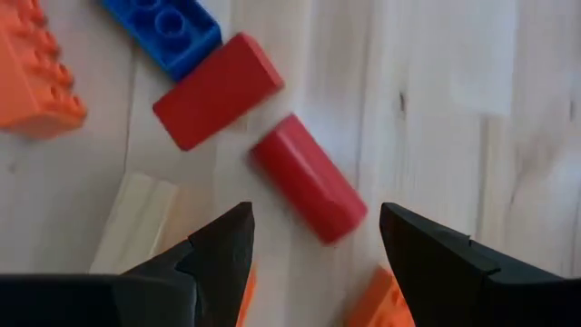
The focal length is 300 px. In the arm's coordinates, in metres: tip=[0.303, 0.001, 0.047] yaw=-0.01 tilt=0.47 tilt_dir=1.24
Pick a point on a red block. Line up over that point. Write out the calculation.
Red block: at (309, 177)
Spot straight below the gripper: (309, 211)
Gap right in the picture ≈ -0.001 m
Gap up in the picture ≈ 0.016 m
Picture right, in the arm's axes = (cos(yaw), sin(yaw)) = (cos(-0.01), sin(-0.01)) = (1.000, -0.010)
Picture up, in the arm's axes = (-sin(yaw), cos(yaw)) = (0.010, 1.000)
Move = gap right × picture right + gap up × picture up = -0.001 × (1.000, -0.010) + 0.016 × (0.010, 1.000) = (-0.001, 0.016) m
Target = tip + move = (0.303, 0.001) + (-0.001, 0.016) = (0.302, 0.017) m
Distance to move = √((-0.001)² + 0.016²) = 0.016 m
Lined up before the move (within 0.02 m)? 0.016 < 0.02, so yes
